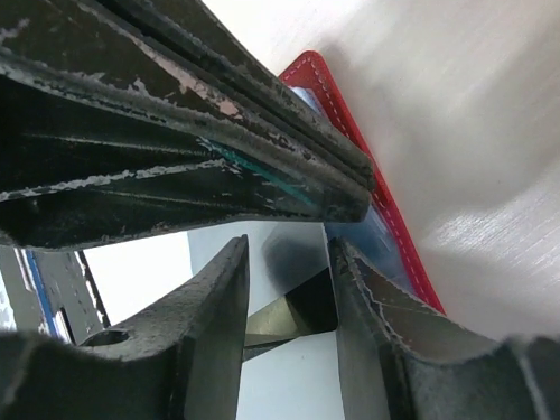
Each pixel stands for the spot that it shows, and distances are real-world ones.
(1) Measure how far the spot at pixel (119,267) and the spot at pixel (261,148) are from each other. Answer in a sentence.
Solution: From the spot at pixel (119,267) to the spot at pixel (261,148) it is 19.4 cm.
(2) Measure how far the spot at pixel (177,8) and the spot at pixel (254,201) are from each other. Answer in a sentence.
Solution: From the spot at pixel (177,8) to the spot at pixel (254,201) it is 4.3 cm.
(3) Measure how far the spot at pixel (304,378) and the spot at pixel (309,266) are from each other. Answer in a sentence.
Solution: From the spot at pixel (304,378) to the spot at pixel (309,266) it is 4.4 cm.
(4) Depth check: which is nearer the camera, the spot at pixel (309,266) or the spot at pixel (254,201)? Answer in a sentence.
Solution: Looking at the spot at pixel (309,266) and the spot at pixel (254,201), the camera sits closer to the spot at pixel (254,201).
(5) is the spot at pixel (304,378) more distant from the lens than the spot at pixel (151,218)
(yes/no)
Solution: Yes
(6) Compare the spot at pixel (119,267) with the spot at pixel (261,148): which one is closer to the camera? Answer in a sentence.
Solution: Comparing the spot at pixel (119,267) and the spot at pixel (261,148), the smaller distance from the camera belongs to the spot at pixel (261,148).
(7) How far from the camera would you say the spot at pixel (177,8) is? Answer in a sentence.
Solution: From the viewpoint of this photo, the spot at pixel (177,8) is 8.3 cm away.
